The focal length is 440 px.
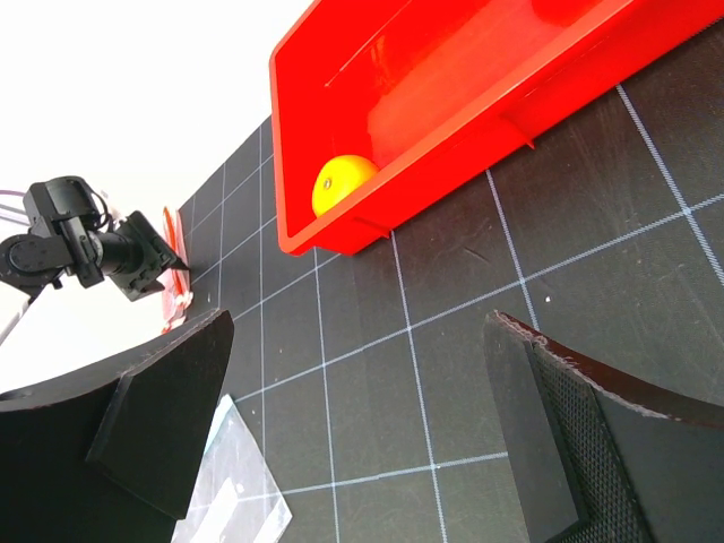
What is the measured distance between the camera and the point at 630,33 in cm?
25.6

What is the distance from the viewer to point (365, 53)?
0.52 meters

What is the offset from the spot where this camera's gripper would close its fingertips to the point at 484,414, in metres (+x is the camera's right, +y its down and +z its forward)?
(0.087, 0.082, 0.157)

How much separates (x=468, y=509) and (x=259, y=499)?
243 mm

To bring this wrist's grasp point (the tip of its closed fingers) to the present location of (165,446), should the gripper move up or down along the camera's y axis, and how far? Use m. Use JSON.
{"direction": "down", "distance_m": 0.023}

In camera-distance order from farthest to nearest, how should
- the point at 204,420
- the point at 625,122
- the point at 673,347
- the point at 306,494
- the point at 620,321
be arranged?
the point at 306,494 → the point at 625,122 → the point at 620,321 → the point at 673,347 → the point at 204,420

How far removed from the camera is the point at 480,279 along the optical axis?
1.104 feet

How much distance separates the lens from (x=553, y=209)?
309mm

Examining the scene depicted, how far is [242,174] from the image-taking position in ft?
2.22

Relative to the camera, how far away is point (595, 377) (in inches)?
3.53

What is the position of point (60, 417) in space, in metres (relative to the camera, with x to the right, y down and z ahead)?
(-0.046, 0.022, 0.067)

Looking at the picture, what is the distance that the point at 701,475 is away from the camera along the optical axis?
0.06 meters

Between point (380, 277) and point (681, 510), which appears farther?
point (380, 277)

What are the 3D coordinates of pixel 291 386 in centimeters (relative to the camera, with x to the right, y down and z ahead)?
(-7.5, 12.0, 46.1)

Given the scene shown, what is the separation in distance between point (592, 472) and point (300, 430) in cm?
38.8

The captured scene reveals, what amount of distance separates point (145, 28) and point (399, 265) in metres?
0.45

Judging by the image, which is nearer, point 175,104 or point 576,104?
point 576,104

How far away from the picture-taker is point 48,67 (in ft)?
1.90

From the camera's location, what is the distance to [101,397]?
77 mm

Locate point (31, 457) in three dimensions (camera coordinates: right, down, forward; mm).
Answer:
(-46, 26, 61)

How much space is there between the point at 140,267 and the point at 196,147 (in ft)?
0.76

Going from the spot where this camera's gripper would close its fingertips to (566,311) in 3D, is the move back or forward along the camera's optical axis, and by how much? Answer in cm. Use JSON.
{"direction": "forward", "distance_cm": 13.6}

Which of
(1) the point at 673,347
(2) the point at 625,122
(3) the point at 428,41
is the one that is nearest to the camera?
(1) the point at 673,347

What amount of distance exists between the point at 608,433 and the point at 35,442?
3.51 inches

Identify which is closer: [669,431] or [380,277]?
[669,431]

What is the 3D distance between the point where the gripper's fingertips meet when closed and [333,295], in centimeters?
30.5

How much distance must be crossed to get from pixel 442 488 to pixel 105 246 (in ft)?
1.53
